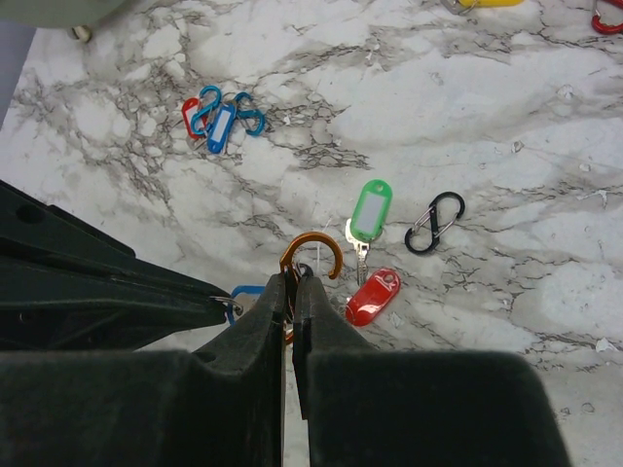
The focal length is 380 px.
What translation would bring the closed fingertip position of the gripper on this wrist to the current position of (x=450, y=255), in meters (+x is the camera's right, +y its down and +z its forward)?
(0.102, -0.004, 0.116)

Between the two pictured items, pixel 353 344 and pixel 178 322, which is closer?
pixel 353 344

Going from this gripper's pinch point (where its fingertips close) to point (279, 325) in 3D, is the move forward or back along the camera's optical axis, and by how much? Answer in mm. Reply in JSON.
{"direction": "back", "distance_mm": 54}

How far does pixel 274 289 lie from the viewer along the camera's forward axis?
0.403 feet

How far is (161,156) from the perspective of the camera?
397mm

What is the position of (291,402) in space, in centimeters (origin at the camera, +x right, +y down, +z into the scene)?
(-0.3, 2.2, 4.9)

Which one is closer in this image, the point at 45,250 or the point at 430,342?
the point at 45,250

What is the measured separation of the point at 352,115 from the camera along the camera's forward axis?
1.025 ft

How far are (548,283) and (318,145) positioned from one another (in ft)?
0.644

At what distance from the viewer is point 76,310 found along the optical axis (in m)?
0.152

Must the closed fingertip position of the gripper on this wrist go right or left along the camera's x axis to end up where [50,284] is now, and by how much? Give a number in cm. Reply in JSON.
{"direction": "left", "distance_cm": 8.7}

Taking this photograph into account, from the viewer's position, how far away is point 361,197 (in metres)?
0.291

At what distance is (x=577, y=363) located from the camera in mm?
226

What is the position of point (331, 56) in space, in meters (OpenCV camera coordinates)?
(0.016, -0.154, 0.329)

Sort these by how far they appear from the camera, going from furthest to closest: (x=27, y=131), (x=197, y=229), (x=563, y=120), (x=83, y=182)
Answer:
1. (x=27, y=131)
2. (x=83, y=182)
3. (x=197, y=229)
4. (x=563, y=120)

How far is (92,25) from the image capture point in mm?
483

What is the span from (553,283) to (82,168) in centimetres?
48.6

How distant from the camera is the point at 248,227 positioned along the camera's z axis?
0.338 m

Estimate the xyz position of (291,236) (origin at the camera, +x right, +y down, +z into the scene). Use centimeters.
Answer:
(-1.8, 0.1, 31.9)

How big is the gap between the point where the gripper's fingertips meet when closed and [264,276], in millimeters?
180

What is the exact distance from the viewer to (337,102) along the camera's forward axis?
1.049ft

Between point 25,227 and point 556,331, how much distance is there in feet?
0.917

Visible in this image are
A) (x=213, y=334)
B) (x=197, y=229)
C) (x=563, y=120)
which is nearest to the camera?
(x=563, y=120)

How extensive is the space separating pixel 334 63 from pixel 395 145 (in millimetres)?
96

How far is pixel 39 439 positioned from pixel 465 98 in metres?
0.303

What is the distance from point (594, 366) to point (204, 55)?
1.368 feet

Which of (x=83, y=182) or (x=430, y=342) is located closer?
(x=430, y=342)
